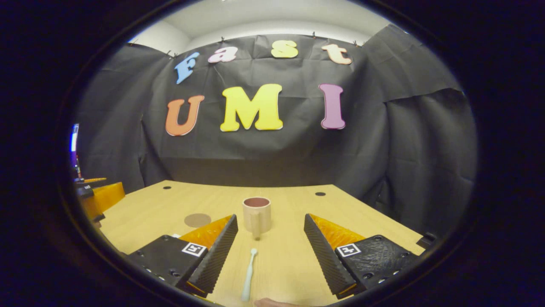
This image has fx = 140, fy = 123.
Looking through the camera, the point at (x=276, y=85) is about 702 mm away.
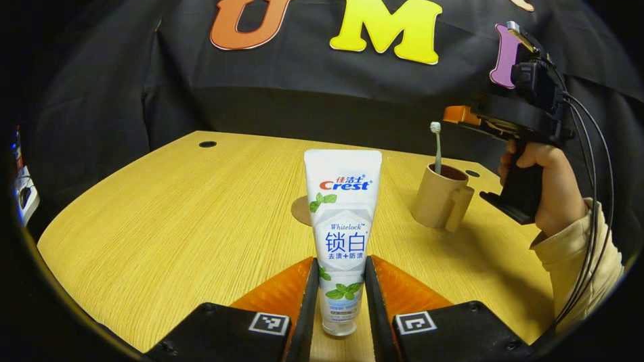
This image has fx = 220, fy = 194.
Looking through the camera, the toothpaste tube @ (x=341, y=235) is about 112 mm away.
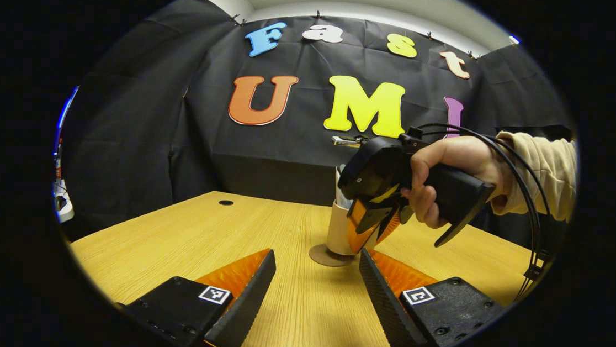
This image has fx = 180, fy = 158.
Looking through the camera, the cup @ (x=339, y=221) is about 277 mm away.
